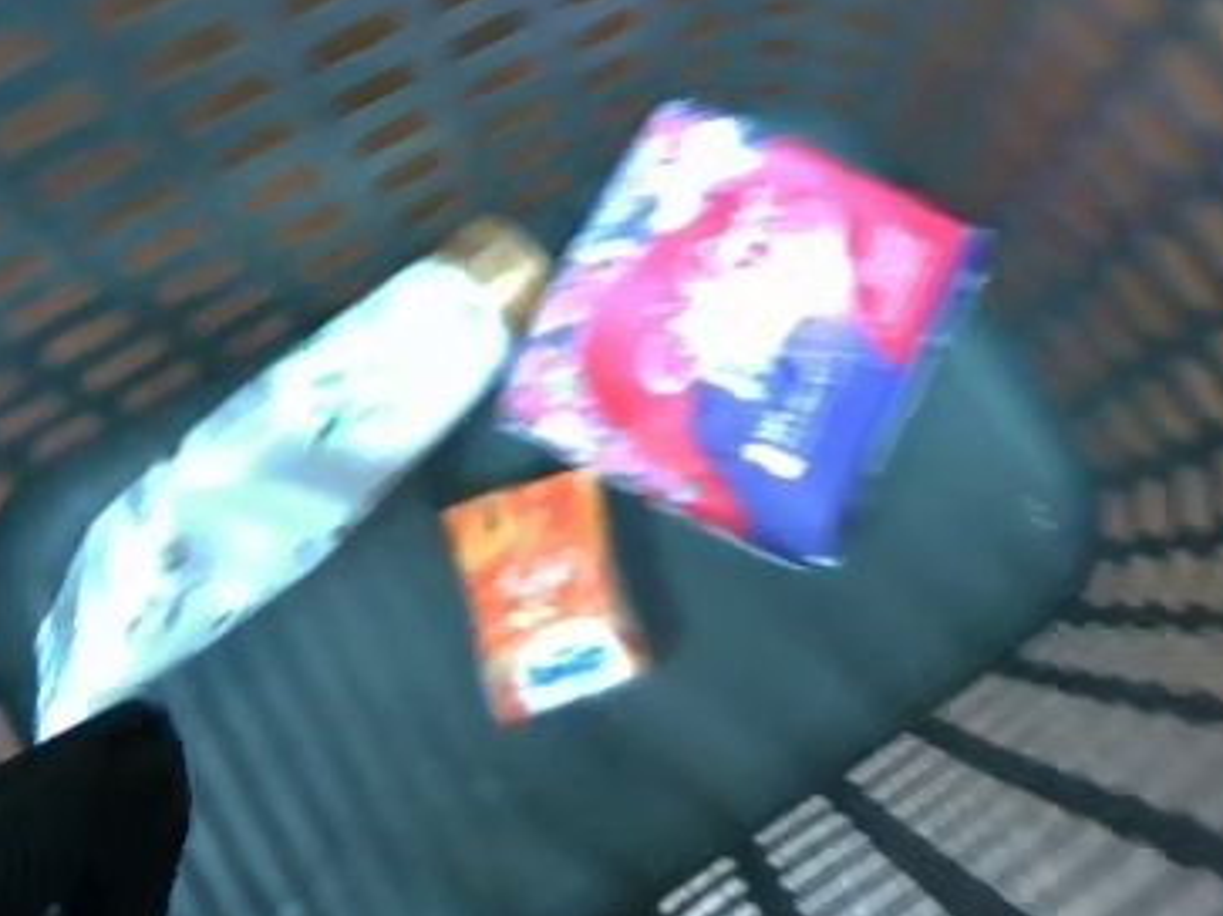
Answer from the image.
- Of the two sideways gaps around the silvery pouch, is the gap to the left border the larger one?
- No
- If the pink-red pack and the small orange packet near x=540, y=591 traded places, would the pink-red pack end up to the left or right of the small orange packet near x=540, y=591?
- Left
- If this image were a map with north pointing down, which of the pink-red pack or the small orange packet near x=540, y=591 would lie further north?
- The small orange packet
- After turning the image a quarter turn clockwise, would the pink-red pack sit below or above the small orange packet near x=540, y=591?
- Below
